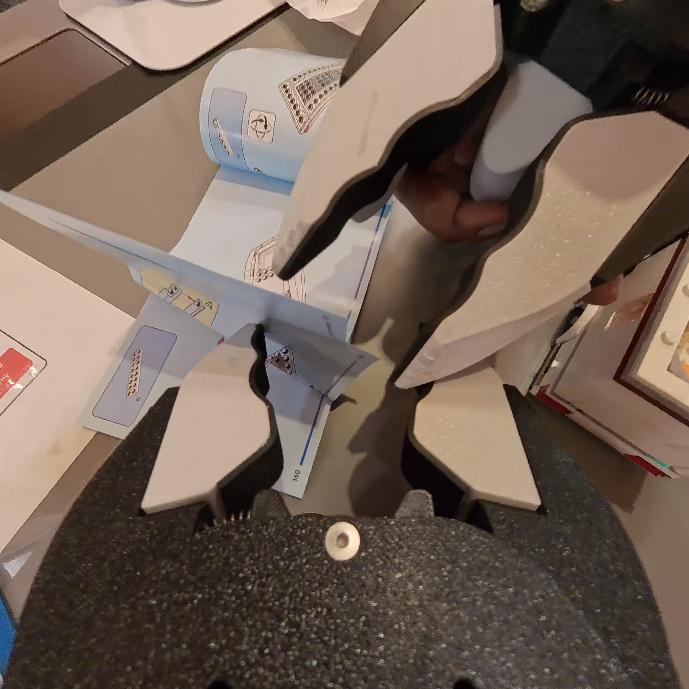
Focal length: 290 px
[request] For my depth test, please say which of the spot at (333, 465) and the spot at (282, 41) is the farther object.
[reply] the spot at (282, 41)
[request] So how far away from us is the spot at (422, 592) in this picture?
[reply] 0.044m
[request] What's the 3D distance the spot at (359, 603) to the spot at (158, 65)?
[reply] 0.374m
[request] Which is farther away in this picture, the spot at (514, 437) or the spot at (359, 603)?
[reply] the spot at (514, 437)
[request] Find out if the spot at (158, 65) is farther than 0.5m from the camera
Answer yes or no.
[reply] no
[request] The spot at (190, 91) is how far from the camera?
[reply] 0.238m
